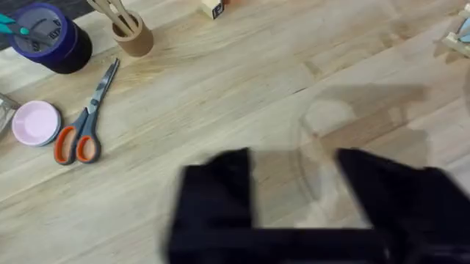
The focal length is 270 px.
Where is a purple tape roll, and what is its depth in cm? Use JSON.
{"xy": [50, 33], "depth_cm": 43.7}
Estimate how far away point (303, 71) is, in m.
0.488
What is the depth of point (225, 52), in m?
0.499
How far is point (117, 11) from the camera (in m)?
0.471
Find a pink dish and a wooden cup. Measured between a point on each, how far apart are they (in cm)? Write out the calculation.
Pink dish: pixel (36, 122), depth ≈ 47.4 cm
Wooden cup: pixel (133, 35), depth ≈ 44.8 cm
Difference in the image plane ≈ 23.2 cm
Depth difference = 47.4 − 44.8 = 2.6 cm
Total distance = √(difference in the image plane² + depth difference²) = √(23.2² + 2.6²) = 23.3 cm
